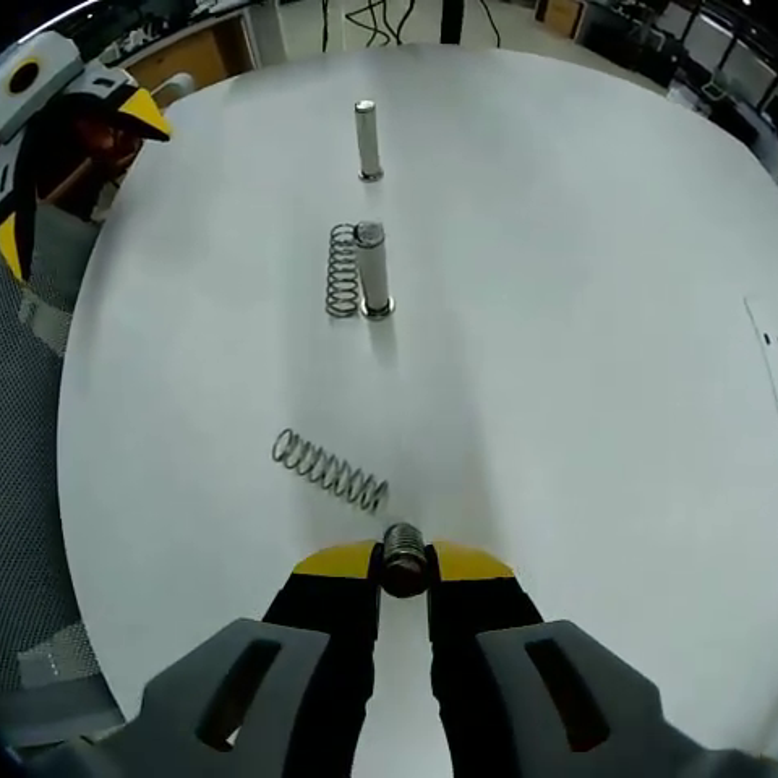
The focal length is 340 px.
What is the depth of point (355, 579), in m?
0.08
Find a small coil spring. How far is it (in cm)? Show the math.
Location: (310, 461)
Opposite edges: (276, 442), (384, 502)
Size in pixels = √((384 − 276)² + (502 − 442)²) = 124 px
Real size ≈ 5.7 cm
Distance from the camera = focal length × real size / size in pixels = 340 × 5.7 / 124 = 15.6 cm
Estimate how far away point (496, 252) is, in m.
0.18
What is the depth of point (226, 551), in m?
0.14
